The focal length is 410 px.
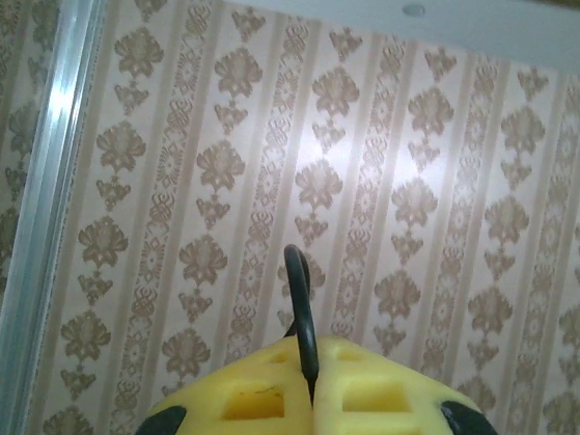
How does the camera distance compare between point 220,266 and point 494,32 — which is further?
point 494,32

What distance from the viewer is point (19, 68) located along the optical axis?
51.6 centimetres

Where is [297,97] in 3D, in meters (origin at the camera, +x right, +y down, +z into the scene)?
(0.011, -0.171, 0.572)

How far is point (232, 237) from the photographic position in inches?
22.68

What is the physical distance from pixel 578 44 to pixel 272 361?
8.810ft

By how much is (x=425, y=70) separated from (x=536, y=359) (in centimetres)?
45.7

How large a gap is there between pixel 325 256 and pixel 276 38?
318 mm

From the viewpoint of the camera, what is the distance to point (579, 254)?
581mm

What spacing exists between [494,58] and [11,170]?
67.1 centimetres

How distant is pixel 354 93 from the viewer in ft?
1.880

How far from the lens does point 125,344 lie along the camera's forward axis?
0.577 metres

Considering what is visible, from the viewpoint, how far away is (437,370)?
583 millimetres

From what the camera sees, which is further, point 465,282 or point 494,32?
point 494,32

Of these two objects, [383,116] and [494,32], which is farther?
[494,32]

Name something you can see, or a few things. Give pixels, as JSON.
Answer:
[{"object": "black cable", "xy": [300, 314]}]

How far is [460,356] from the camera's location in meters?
0.583

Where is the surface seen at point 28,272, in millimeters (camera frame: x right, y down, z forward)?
(-342, 72, 539)

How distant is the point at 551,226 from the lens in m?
0.580
